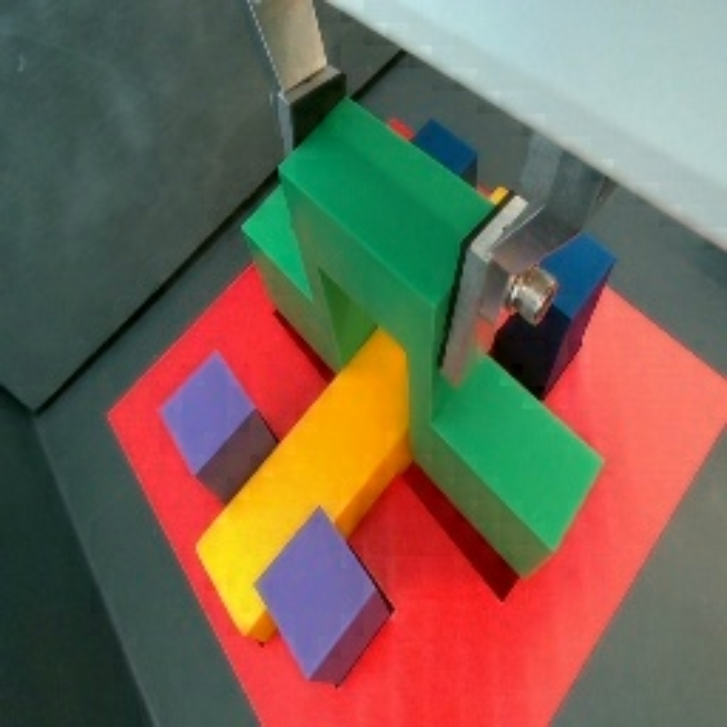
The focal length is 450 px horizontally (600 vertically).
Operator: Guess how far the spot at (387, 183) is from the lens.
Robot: 13.6 cm
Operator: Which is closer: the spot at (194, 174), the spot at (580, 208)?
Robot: the spot at (580, 208)
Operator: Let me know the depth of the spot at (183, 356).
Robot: 25.7 cm
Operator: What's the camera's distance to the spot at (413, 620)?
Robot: 18.9 cm
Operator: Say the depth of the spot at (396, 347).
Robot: 20.7 cm
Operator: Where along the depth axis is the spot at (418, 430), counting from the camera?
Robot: 18.1 cm
